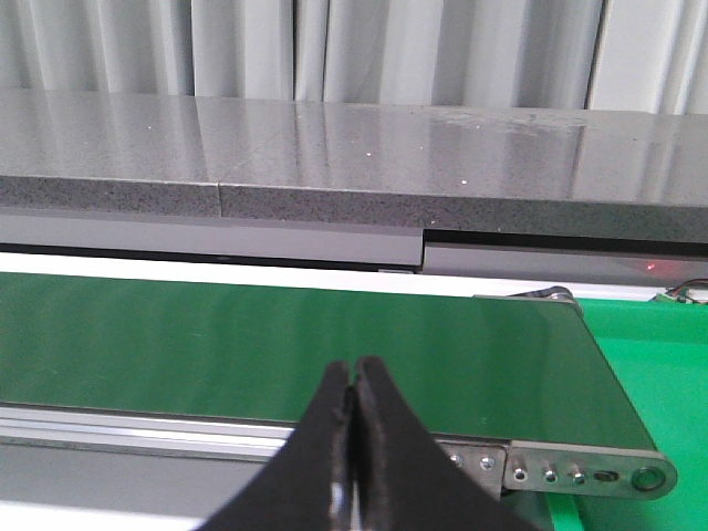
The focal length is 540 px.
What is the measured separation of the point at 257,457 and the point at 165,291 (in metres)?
0.167

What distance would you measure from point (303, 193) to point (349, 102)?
0.619 m

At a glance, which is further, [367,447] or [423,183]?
[423,183]

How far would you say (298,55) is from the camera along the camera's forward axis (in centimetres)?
110.2

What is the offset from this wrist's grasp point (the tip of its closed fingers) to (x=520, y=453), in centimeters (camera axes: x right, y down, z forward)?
(8.2, 6.8, 15.8)

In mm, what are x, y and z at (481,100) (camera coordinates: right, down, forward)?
(268, -311, 1116)

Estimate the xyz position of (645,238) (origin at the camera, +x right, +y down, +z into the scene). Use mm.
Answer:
(300, -15, 559)

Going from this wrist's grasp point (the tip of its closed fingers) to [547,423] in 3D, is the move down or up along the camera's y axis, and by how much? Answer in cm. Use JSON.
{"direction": "down", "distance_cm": 5.8}

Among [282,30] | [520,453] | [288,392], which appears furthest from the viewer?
[282,30]

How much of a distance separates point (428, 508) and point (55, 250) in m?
0.679

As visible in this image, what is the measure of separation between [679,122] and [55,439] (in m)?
1.083

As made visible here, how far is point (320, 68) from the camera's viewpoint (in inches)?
43.39

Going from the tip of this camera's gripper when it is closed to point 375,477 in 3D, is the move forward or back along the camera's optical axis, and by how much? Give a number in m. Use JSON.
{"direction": "back", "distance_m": 0.043}

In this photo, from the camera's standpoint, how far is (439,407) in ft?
0.978

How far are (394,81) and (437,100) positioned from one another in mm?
96

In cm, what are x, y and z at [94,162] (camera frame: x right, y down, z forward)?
(-29.8, -10.6, 64.0)

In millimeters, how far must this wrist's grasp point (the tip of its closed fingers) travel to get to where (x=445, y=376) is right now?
218

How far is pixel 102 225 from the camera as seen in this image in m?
0.624

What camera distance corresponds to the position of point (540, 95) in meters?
1.122

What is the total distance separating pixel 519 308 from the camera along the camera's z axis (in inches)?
15.65

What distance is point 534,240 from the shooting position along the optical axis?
59.2cm

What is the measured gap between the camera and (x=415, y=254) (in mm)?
606

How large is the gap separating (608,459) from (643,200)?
1.192 ft

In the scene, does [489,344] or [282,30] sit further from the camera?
[282,30]

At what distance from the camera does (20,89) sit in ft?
3.764

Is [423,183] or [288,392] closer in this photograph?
[288,392]

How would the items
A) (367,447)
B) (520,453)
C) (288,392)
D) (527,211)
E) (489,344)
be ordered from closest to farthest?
1. (367,447)
2. (520,453)
3. (288,392)
4. (489,344)
5. (527,211)
